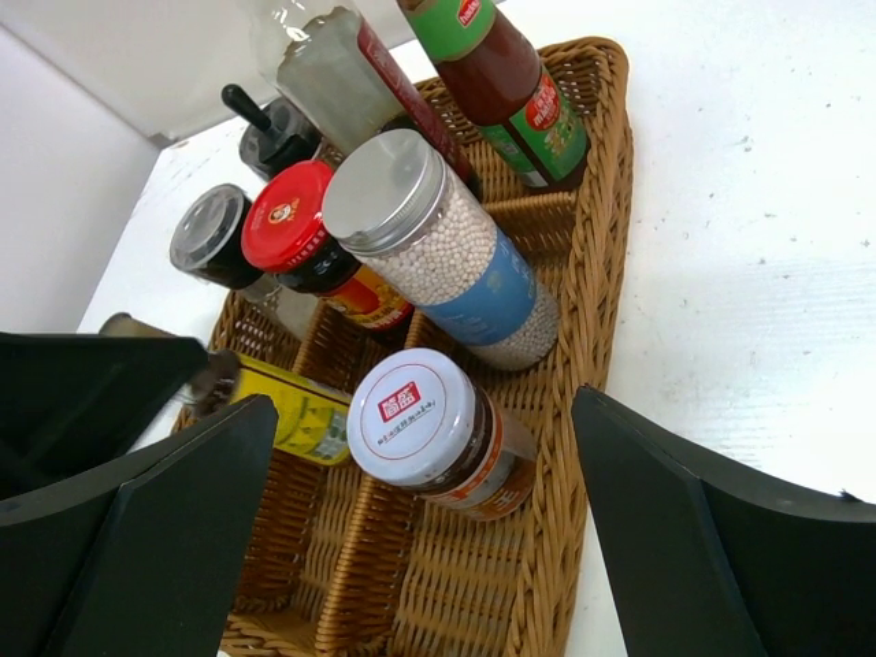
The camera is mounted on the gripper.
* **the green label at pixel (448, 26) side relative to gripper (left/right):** Right
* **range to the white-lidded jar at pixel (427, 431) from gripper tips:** 8.0 cm
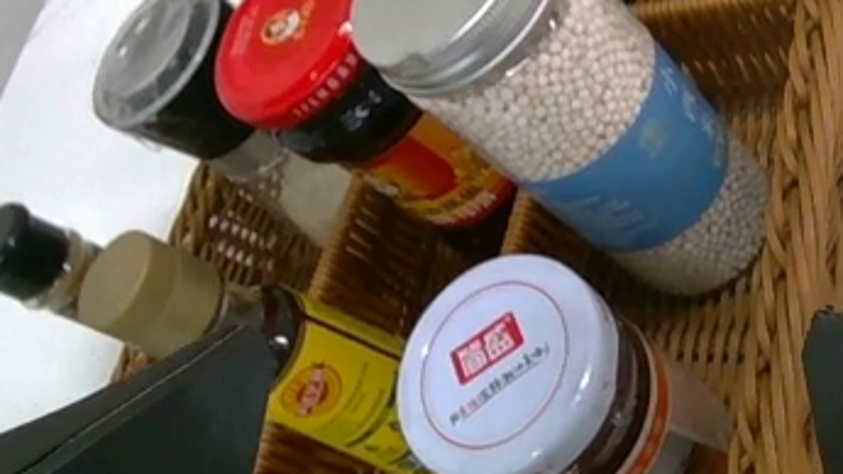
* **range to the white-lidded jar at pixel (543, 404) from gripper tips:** 8.4 cm
